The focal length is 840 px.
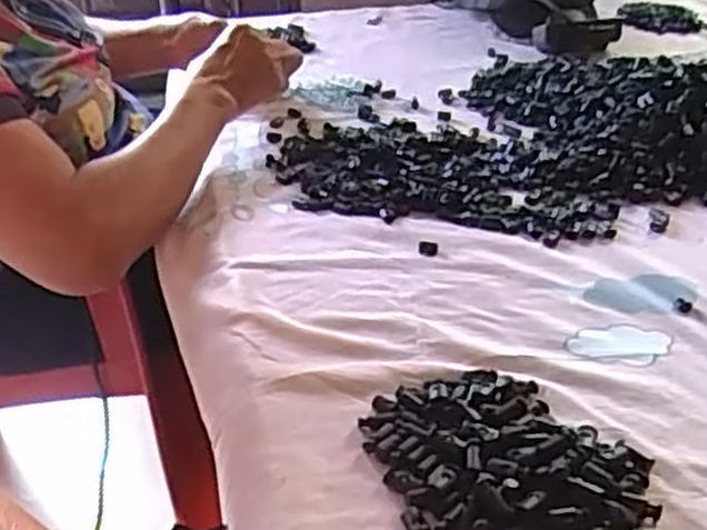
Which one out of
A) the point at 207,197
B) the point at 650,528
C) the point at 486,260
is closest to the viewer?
the point at 650,528

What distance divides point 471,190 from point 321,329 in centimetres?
21.8

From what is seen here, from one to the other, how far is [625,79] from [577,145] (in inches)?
4.02

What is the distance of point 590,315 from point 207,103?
1.289 ft

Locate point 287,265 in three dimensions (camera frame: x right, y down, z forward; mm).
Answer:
(-50, 0, 624)

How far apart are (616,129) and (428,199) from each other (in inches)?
7.78

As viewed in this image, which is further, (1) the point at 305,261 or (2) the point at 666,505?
(1) the point at 305,261

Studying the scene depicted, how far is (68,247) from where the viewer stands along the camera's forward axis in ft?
2.01

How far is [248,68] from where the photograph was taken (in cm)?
81.3

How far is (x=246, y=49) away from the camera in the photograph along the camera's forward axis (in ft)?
2.64

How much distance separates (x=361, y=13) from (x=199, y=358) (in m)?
0.76

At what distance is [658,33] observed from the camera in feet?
3.59

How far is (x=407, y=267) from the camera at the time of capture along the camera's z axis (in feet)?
2.03

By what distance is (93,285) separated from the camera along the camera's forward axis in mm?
627

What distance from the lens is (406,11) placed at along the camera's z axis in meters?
1.19

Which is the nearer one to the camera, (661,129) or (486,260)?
(486,260)

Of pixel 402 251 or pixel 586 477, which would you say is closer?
pixel 586 477

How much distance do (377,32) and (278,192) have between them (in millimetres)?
497

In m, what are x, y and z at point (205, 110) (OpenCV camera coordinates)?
(-0.133, -0.138, 0.752)

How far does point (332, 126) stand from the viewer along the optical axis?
0.84 metres

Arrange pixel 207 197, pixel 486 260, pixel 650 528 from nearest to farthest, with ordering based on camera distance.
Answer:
pixel 650 528 < pixel 486 260 < pixel 207 197

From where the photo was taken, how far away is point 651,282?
596mm

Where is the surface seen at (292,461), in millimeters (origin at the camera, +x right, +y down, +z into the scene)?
(-33, 105, 443)
